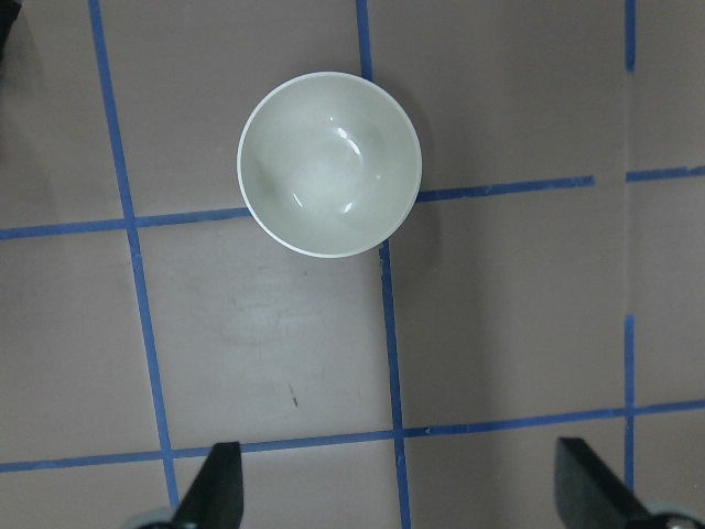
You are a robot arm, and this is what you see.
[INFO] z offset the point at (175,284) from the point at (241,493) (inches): 13.8
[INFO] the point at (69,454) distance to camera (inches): 20.7
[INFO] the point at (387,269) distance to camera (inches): 19.6
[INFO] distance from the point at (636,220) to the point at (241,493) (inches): 18.7
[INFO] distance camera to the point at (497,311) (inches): 20.0
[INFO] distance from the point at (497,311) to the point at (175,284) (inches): 12.5
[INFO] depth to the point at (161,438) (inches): 20.6
